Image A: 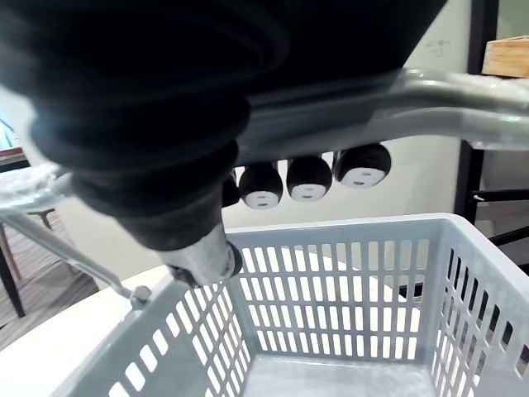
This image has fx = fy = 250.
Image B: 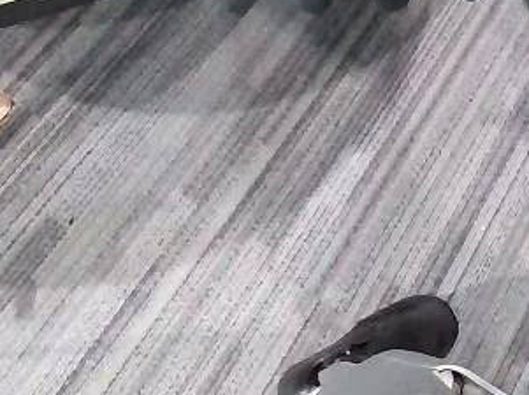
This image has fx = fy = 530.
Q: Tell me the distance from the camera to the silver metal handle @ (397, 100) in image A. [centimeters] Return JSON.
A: {"value_cm": 6.7}
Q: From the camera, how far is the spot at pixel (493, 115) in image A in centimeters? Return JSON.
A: {"value_cm": 6.6}
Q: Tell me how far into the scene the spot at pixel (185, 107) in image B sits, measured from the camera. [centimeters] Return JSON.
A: {"value_cm": 70.2}
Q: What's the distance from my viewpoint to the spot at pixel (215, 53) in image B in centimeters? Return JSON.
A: {"value_cm": 71.2}
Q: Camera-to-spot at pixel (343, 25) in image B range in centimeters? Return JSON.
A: {"value_cm": 69.4}
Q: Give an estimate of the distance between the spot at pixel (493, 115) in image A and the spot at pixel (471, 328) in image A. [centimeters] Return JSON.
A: {"value_cm": 18.6}
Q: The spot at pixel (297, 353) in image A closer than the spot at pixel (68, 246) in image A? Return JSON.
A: {"value": false}
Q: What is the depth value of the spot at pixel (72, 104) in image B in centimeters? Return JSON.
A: {"value_cm": 72.7}
